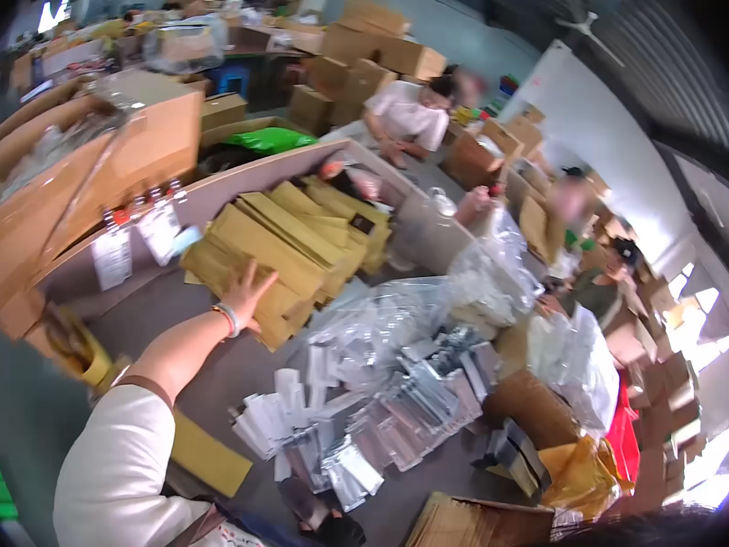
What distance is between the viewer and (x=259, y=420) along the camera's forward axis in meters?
0.443

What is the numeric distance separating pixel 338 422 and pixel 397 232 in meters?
0.589

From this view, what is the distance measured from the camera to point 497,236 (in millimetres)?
1142

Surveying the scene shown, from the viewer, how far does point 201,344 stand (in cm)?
37.2

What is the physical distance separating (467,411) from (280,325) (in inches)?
17.68

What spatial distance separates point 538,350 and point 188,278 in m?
0.944

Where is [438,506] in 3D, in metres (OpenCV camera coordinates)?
(0.165, 0.492, 0.424)

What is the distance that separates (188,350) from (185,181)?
0.379 m

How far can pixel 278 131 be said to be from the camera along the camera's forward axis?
2.567ft

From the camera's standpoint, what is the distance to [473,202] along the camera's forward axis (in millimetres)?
1081

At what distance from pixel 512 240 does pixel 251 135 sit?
1142mm

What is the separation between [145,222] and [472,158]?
1.800 m

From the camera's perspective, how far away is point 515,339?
0.721 metres

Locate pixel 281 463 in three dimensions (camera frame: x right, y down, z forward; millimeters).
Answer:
(-153, 357, 420)

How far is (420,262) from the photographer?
2.947ft

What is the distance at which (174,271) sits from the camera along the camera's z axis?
0.560 metres

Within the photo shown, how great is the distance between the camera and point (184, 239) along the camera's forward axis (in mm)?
507

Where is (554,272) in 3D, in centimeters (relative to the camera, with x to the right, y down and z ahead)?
(127.1, -1.7, 155.9)
